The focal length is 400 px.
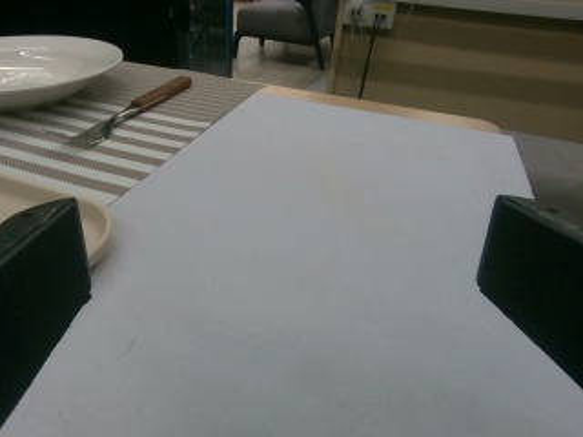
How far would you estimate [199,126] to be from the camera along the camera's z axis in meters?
0.35

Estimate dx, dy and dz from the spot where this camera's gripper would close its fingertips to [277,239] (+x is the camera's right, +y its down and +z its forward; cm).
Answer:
(-0.6, 0.5, 11.2)

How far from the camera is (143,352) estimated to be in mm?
155

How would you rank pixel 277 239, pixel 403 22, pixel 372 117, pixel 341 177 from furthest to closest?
1. pixel 403 22
2. pixel 372 117
3. pixel 341 177
4. pixel 277 239

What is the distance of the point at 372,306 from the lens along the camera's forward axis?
0.618 ft

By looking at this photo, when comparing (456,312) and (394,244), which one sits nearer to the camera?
(456,312)

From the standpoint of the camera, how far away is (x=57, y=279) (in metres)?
0.07

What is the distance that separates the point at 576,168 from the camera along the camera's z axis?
2081 millimetres

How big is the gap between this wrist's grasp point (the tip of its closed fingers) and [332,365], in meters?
0.07

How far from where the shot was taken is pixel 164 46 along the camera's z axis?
1.48 m

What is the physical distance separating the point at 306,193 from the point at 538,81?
1.42m

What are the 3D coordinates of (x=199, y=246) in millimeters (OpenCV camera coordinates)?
(-50, 15, 213)

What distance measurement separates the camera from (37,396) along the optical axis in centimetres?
13.4

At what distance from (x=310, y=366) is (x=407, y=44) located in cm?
145.1

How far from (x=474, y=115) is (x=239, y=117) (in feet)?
4.32

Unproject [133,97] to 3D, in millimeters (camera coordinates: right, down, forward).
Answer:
(-164, -127, 399)

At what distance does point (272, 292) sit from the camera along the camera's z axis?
0.19 m

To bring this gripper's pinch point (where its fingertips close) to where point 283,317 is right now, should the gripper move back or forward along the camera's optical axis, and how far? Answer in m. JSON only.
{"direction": "forward", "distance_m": 0.065}

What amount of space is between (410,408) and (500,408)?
0.03 m

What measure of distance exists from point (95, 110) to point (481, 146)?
0.35 meters

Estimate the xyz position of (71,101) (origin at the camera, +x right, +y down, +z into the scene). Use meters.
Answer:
(-0.218, -0.117, 0.374)

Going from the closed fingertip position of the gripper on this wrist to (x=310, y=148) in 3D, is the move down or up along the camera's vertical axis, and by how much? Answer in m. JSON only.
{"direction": "up", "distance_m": 0.064}

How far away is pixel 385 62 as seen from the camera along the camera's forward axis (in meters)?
1.44

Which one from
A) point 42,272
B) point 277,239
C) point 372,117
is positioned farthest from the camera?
point 372,117

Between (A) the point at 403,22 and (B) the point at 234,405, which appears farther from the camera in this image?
(A) the point at 403,22

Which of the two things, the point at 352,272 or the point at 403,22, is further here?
the point at 403,22

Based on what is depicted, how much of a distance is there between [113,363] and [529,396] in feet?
0.52
